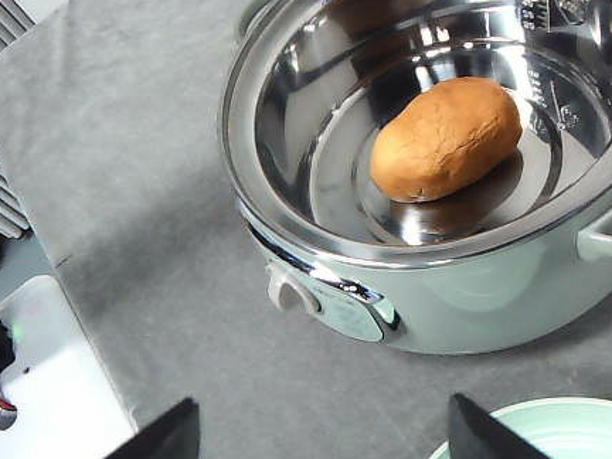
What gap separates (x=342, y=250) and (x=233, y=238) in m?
0.210

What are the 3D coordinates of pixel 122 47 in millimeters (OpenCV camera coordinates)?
(-188, -187, 678)

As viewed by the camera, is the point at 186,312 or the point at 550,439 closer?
the point at 550,439

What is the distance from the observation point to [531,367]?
1.234ft

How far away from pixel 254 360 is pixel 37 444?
0.577 feet

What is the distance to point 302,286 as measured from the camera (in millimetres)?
342

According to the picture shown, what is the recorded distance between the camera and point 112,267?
1.745ft

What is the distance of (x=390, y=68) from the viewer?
0.453m

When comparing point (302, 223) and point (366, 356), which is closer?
point (302, 223)

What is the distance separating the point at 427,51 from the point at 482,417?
36.8cm

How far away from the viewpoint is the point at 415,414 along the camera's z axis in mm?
386

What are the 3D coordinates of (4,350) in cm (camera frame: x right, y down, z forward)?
(-24.1, 9.8, 51.8)

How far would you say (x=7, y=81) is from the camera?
0.720 m

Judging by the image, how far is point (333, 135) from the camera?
45.6 centimetres

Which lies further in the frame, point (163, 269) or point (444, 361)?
point (163, 269)

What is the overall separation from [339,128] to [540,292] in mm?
200

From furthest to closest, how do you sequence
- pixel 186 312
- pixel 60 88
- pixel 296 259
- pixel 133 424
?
1. pixel 60 88
2. pixel 186 312
3. pixel 133 424
4. pixel 296 259

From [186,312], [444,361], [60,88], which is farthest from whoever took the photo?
[60,88]

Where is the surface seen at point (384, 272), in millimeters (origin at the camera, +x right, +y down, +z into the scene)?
(37, 20, 298)

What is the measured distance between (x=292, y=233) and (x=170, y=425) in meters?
0.220

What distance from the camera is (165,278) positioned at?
507mm

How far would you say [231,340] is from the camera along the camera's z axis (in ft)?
1.501

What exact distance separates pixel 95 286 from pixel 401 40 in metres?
0.307
